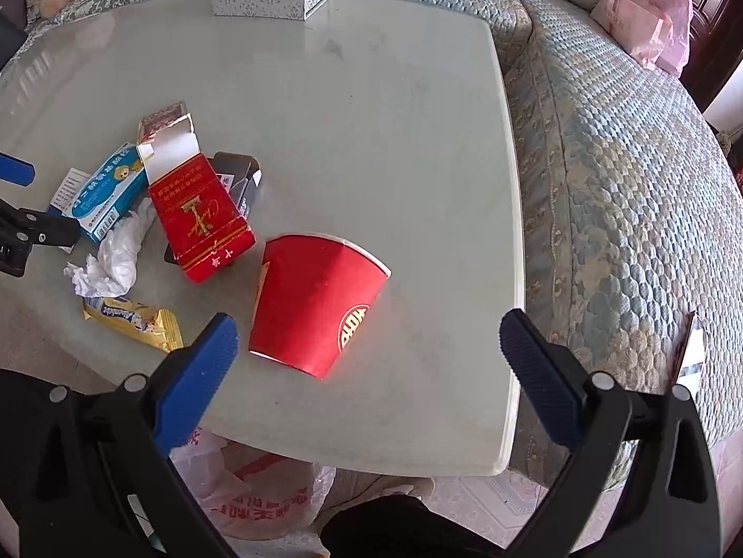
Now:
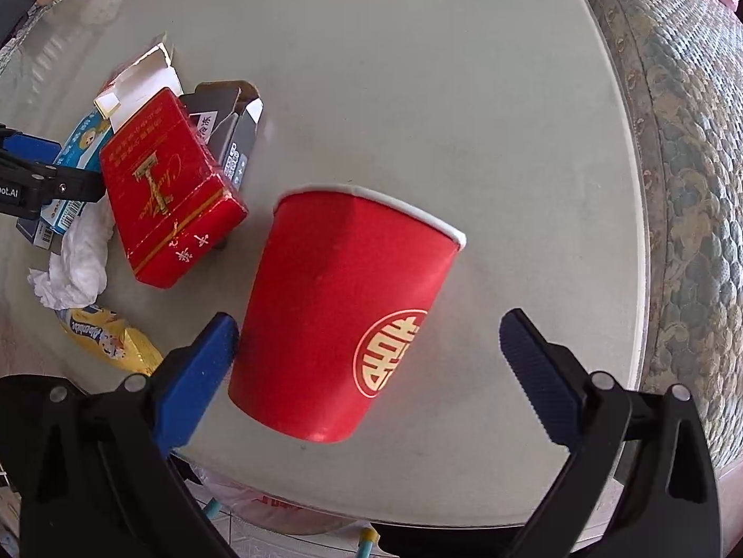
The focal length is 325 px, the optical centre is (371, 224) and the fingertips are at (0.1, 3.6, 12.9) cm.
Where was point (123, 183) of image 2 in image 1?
[173, 212]
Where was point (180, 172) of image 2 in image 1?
[218, 211]
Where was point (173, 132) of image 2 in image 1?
[211, 185]
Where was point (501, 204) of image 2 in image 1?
[416, 255]
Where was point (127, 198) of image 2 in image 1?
[177, 221]
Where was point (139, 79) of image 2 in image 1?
[167, 137]
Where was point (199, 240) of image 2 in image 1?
[226, 253]
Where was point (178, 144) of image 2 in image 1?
[216, 193]
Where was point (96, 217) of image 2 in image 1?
[131, 233]
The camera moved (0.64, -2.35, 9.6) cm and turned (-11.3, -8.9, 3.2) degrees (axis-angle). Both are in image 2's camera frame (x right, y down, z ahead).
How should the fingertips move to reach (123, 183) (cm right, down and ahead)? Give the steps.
Same point in image 1: (173, 212)
Lens distortion: too large to triangulate
Estimated depth ≈ 11.9 cm
Right of the camera ≈ -11.7 cm
Down from the camera ≈ -1.9 cm
From the fingertips = (right, down, depth) - fingertips = (-11.7, -1.9, 11.9) - (0.1, 3.6, 12.9) = (-11.8, -5.5, -1.0) cm
If I closed now, would that point be between the fingertips? no
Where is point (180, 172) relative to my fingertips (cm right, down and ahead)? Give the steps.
Same point in image 1: (218, 211)
Lens distortion: too large to triangulate
Estimated depth ≈ 11.8 cm
Right of the camera ≈ -8.0 cm
Down from the camera ≈ -2.1 cm
From the fingertips = (right, down, depth) - fingertips = (-8.0, -2.1, 11.8) - (0.1, 3.6, 12.9) = (-8.1, -5.7, -1.1) cm
If I closed now, would that point be between the fingertips? no
